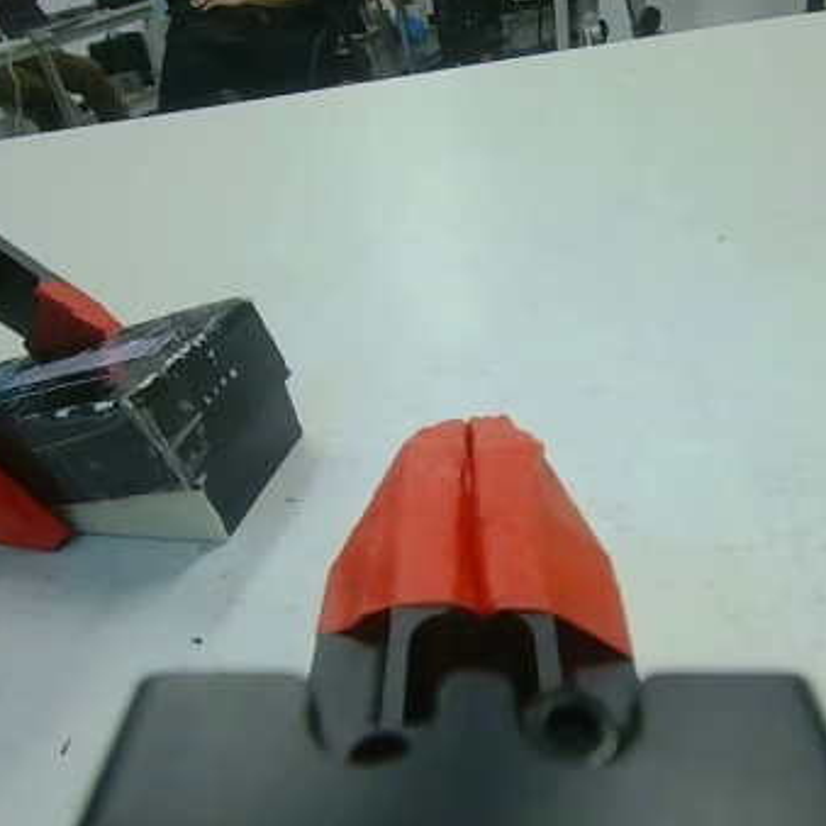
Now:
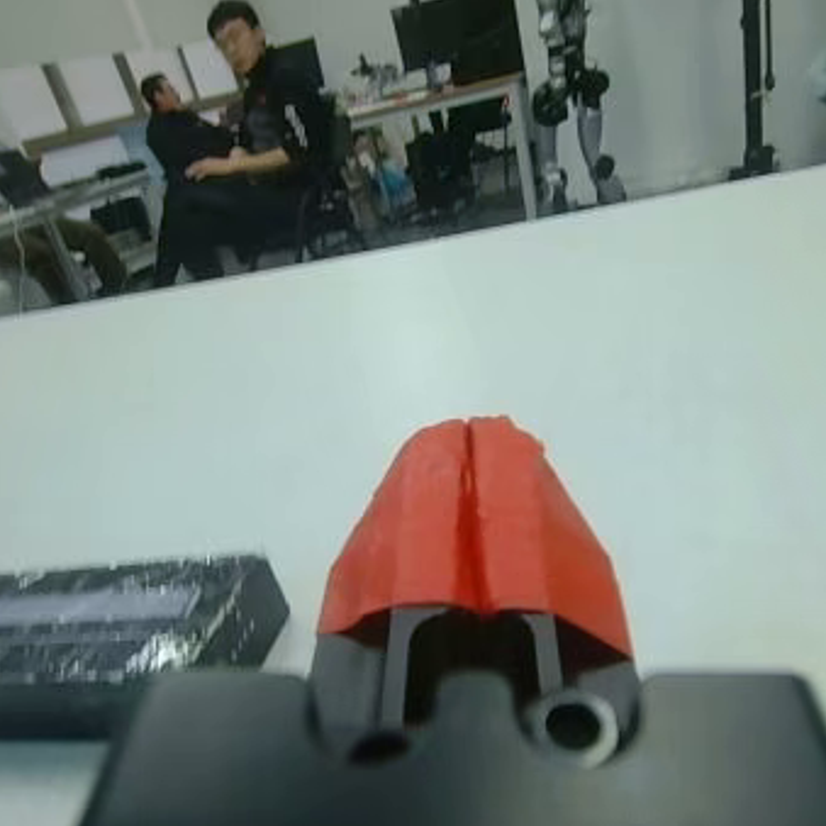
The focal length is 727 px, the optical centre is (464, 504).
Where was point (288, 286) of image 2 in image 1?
[297, 114]
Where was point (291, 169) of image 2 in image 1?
[305, 4]
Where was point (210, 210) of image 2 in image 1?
[216, 48]
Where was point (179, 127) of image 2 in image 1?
out of view
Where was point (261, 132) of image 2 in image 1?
out of view
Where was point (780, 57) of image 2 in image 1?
out of view
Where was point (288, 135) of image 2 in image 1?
out of view
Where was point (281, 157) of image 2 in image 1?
out of view
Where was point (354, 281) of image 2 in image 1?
[369, 110]
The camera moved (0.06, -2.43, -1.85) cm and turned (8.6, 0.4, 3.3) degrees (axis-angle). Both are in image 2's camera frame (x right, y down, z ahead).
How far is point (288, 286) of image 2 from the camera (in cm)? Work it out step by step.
In image 1: (297, 114)
Lens distortion: small
With the camera's turn undone = (297, 114) rotated by (-8.6, -0.4, -3.3) degrees = (285, 254)
Parallax in y = 254 - 286 = -32 px
Pixels from centre = 254 - 504 = -250 px
Depth = (focal length · move down - pixels from centre · move ahead) / parallax = (727 · (-2.43) - (-250) · (-1.85)) / (-32) = (-1766.61 - 462.5) / (-32) = -2229.11 / (-32) = 69.7 cm
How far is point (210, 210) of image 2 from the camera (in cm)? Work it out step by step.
In image 1: (216, 48)
Lens distortion: small
With the camera's turn undone = (216, 48) rotated by (-8.6, -0.4, -3.3) degrees = (208, 201)
Parallax in y = 201 - 210 = -9 px, too small to triangulate
Depth ≈ 221.2 cm
